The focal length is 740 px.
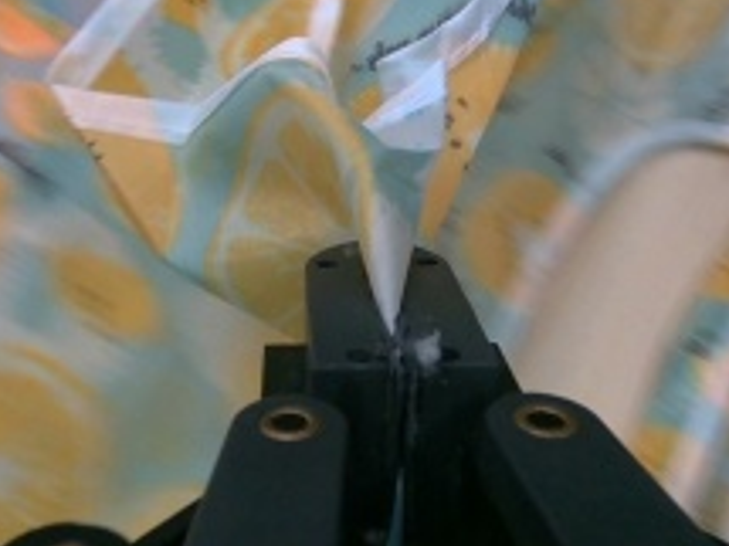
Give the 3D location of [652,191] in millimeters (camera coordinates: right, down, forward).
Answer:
(100, -29, 263)

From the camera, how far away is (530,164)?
10.11 inches

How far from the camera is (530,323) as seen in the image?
0.234 meters

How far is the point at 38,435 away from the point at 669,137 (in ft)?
0.752

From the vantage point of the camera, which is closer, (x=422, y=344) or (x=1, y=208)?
(x=422, y=344)

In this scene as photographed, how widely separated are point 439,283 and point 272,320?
0.069m

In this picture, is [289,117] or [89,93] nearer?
[289,117]

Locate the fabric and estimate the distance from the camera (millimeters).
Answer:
[272,164], 159 millimeters

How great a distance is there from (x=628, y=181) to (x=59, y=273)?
0.627ft

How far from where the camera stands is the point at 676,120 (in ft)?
0.901

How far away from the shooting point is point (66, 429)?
173mm

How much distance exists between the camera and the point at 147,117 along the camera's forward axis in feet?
0.612

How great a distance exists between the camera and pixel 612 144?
267mm

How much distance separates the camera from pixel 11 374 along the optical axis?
0.579ft

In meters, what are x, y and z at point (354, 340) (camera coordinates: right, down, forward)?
(-0.001, 0.008, 0.086)

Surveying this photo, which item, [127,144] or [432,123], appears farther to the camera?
[127,144]

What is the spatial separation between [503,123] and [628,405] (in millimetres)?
103

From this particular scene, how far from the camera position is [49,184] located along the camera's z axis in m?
0.198
